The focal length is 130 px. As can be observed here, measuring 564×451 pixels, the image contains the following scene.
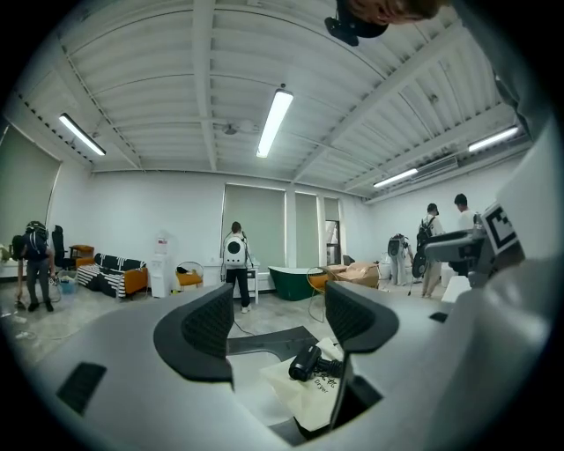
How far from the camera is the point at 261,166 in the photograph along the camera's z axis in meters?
2.964

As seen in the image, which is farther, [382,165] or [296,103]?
[382,165]

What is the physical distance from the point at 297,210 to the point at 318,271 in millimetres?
1687

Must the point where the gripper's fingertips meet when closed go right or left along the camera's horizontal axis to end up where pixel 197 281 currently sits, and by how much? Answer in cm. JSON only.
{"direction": "left", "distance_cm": 142.2}

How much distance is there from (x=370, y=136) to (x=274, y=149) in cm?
176.5

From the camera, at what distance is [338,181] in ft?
12.048

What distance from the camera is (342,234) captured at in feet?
13.017

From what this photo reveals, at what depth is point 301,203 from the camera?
3.653m

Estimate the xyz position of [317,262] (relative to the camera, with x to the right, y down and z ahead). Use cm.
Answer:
(106.5, 117.5, 355.0)

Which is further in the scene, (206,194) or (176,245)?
(206,194)

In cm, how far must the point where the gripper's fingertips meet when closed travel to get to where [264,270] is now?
317.5

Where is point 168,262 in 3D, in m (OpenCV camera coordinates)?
(-2.241, 0.844, 2.142)

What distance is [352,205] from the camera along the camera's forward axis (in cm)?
417.8

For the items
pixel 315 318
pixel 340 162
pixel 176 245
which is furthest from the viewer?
pixel 340 162

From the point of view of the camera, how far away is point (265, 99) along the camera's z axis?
131.3cm

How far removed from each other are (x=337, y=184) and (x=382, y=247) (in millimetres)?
2669

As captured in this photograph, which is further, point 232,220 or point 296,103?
point 232,220

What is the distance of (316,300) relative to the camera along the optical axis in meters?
2.377

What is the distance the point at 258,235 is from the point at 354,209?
334.9 centimetres

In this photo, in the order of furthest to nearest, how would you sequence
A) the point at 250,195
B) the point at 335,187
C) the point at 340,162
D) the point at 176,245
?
the point at 335,187 > the point at 250,195 > the point at 340,162 > the point at 176,245

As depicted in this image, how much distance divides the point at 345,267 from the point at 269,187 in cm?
278.0

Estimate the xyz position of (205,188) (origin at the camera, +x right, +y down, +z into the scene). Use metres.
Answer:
(-1.692, -0.722, 2.752)

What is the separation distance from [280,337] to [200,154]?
10.088 ft

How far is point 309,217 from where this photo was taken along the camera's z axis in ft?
12.097

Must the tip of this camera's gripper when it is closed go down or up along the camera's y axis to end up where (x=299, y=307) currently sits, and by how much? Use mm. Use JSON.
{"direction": "down", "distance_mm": 1527}

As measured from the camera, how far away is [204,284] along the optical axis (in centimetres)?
200.6

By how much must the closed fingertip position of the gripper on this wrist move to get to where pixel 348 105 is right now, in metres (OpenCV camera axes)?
(0.904, -1.587, 1.192)
